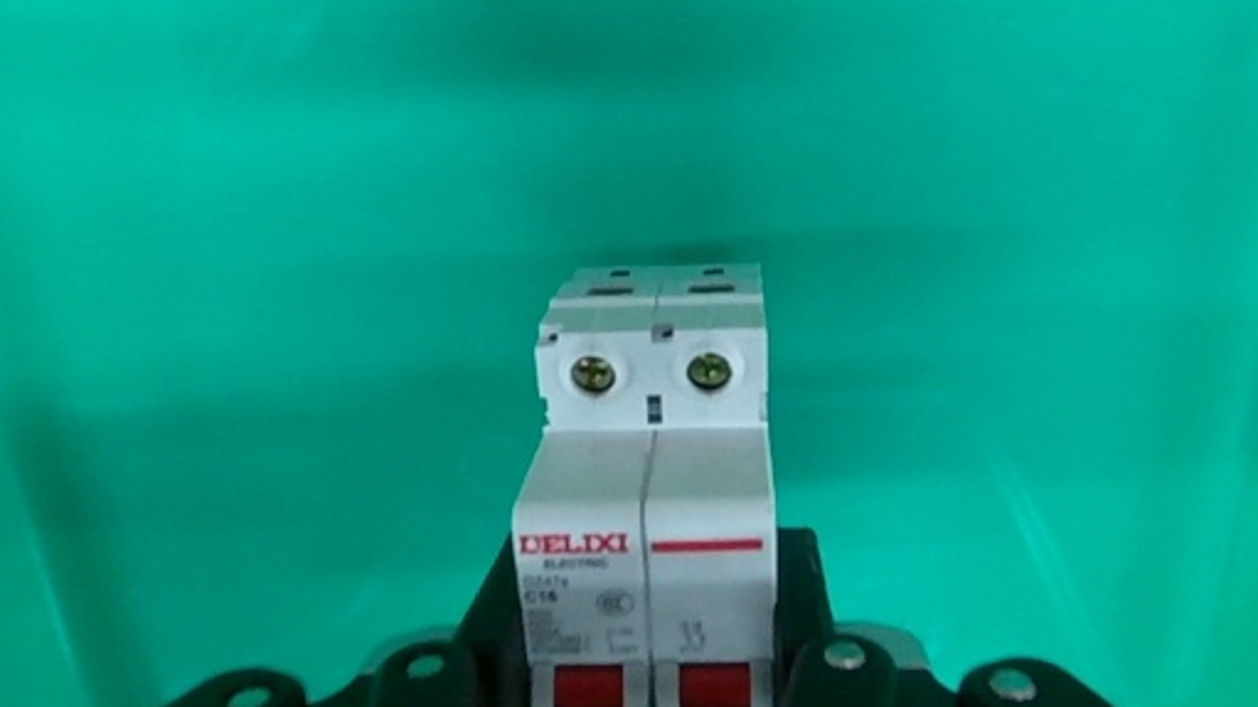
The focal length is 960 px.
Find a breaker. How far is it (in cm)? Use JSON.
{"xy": [648, 498], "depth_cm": 13.3}
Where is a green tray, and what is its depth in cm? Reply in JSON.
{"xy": [1096, 141], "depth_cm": 19.1}
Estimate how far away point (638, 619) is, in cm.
13.2
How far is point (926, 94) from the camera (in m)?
0.19
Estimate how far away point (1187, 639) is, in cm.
23.3
